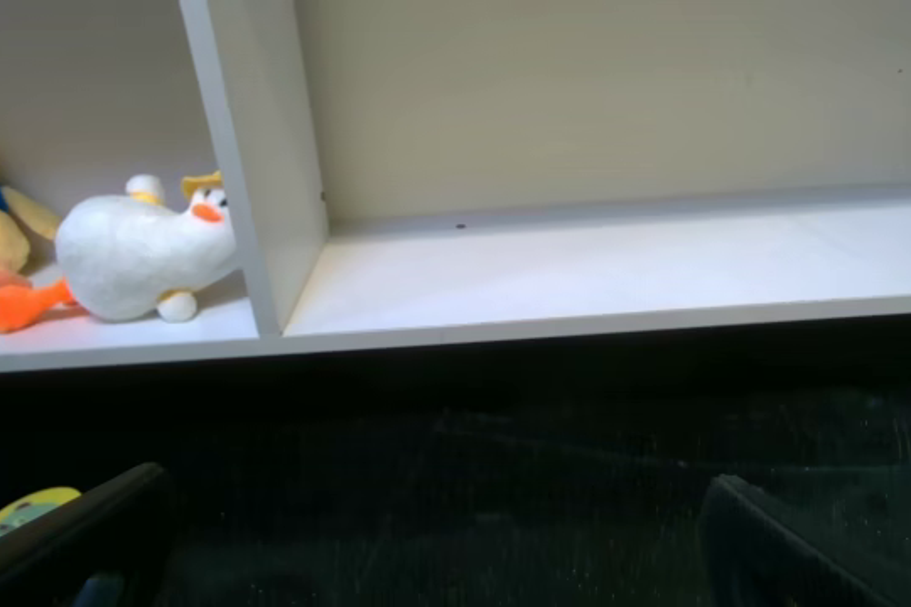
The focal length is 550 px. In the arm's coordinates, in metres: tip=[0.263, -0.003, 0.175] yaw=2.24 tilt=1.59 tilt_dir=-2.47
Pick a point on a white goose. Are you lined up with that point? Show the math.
White goose: at (145, 253)
Going straight down, the gripper lands: below the image
Offset right in the image ~ -0.181 m
Offset up in the image ~ 0.226 m
Image right, in the arm's axes = (cos(yaw), sin(yaw)) = (cos(2.24), sin(2.24)) = (-0.620, 0.784)
Image up, in the arm's axes = (-sin(yaw), cos(yaw)) = (-0.784, -0.620)
Move = offset right * image right + offset up * image up = -0.181 * (-0.620, 0.784) + 0.226 * (-0.784, -0.620) = (-0.065, -0.282) m
Target = tip + move = (0.263, -0.003) + (-0.065, -0.282) = (0.198, -0.285) m
Length of the move = sqrt((-0.065)**2 + (-0.282)**2) = 0.289 m
Lined up (within 0.02 m)? 0.289 >= 0.02, so no
